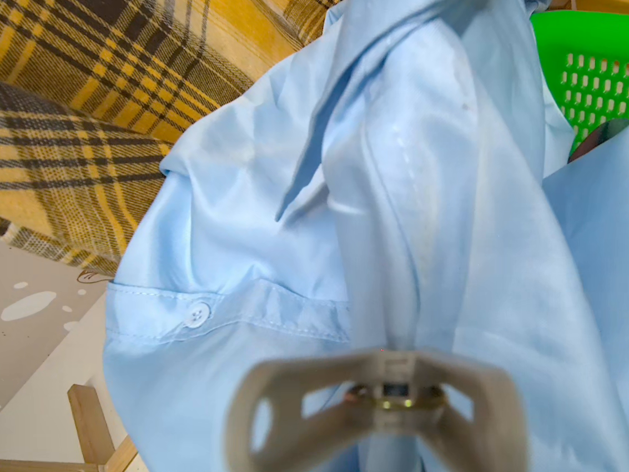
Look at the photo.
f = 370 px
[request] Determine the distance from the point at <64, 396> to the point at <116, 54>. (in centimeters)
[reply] 45.6 cm.
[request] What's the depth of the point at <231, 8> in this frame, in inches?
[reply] 11.2 in.
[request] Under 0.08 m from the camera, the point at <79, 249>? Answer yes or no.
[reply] No.
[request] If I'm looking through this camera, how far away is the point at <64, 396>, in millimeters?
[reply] 529 mm.
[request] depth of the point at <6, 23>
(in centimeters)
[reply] 20.7 cm.
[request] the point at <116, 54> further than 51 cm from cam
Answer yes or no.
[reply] No.
